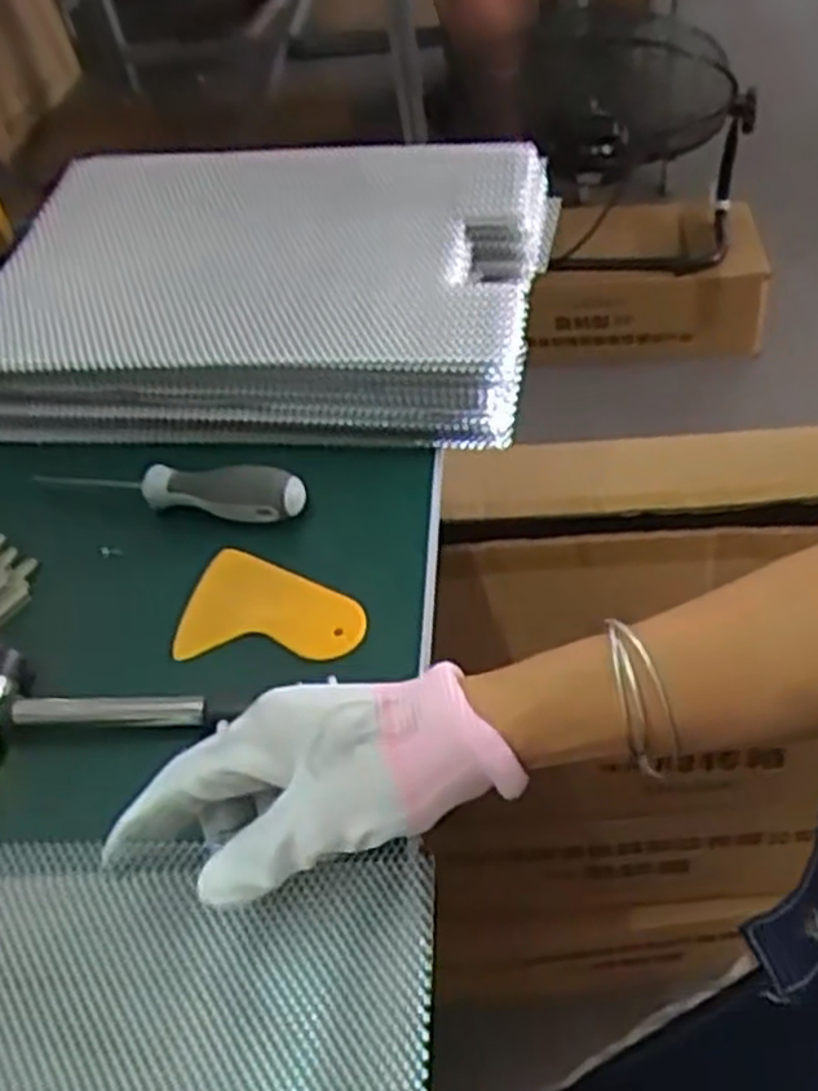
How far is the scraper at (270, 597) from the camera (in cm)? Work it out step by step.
Edges: (177, 623), (368, 623)
Physical size parallel to the image plane ≈ 9.4 cm
Apparent size = 368 - 177 = 191 px
Focal length ≈ 950 px
Distance from the camera = focal length * physical size / apparent size = 950 * 9.4 / 191 = 46.8 cm
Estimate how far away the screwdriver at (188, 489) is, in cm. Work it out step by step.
Edges: (37, 482), (305, 484)
Physical size parallel to the image plane ≈ 14.3 cm
Apparent size = sqrt((305 - 37)^2 + (484 - 482)^2) = 268 px
Distance from the camera = focal length * physical size / apparent size = 950 * 14.3 / 268 = 50.7 cm
